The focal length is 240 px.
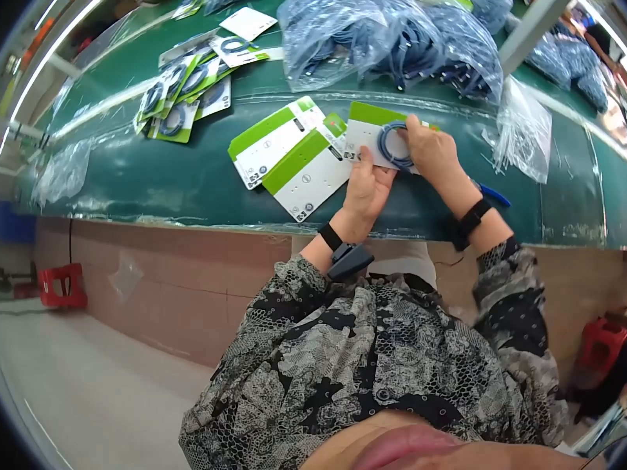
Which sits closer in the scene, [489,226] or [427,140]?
[489,226]

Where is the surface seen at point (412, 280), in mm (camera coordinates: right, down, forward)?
(215, 101, 491)

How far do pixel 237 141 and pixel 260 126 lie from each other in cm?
5.5

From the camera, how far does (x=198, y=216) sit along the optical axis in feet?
1.506

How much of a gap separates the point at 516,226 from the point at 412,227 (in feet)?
0.812

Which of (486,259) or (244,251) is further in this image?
(244,251)

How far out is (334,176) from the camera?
1.358 feet

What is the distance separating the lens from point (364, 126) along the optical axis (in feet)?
1.188

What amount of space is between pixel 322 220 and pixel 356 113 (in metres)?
0.193

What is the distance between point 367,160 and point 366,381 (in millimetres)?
314

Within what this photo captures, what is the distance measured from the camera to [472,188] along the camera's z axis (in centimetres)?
30.5

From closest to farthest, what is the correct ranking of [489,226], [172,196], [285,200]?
[489,226] → [285,200] → [172,196]

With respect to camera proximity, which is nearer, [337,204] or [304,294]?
[304,294]

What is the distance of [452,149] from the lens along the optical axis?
315mm

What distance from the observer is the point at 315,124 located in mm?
406

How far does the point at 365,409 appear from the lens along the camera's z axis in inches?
6.39

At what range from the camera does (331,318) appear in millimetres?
289

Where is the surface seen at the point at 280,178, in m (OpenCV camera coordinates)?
(-0.058, -0.098, 0.410)

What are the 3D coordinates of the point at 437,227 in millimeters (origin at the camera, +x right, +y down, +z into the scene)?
(225, -13, 397)

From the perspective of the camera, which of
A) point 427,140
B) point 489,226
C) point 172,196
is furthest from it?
point 172,196

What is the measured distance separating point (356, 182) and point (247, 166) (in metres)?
0.204

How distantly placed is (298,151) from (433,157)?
0.741ft

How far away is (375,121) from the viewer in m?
0.352
